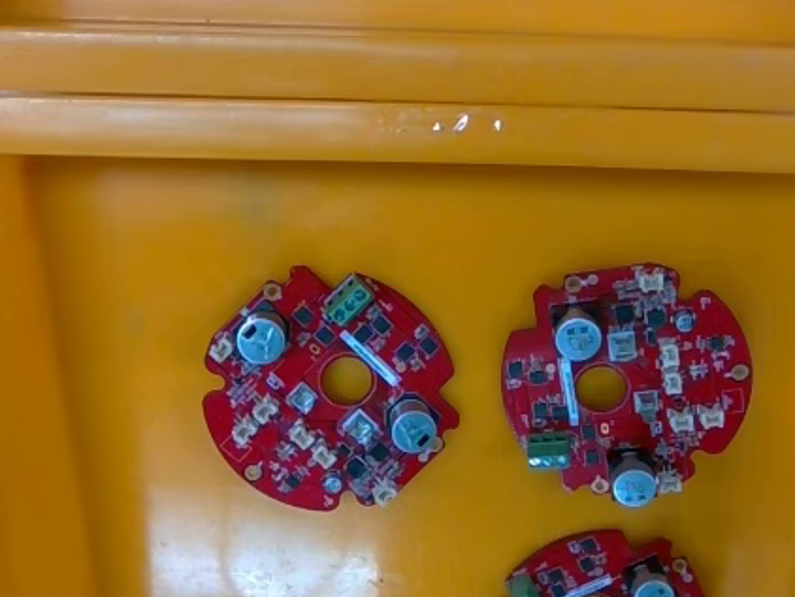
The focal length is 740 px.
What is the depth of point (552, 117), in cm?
19.0
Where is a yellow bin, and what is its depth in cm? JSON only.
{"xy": [208, 32], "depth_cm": 18.4}
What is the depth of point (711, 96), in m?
0.188
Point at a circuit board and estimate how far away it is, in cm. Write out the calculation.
Location: (272, 413)
Edge pixels: (243, 306), (413, 477)
Span in pixels = √((413 − 243)² + (477 − 306)²) = 241 px
Real span ≈ 9.1 cm
Distance = focal length × real span ÷ span in pixels = 740 × 9.1 ÷ 241 = 27.9 cm
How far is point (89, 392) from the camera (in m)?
0.283
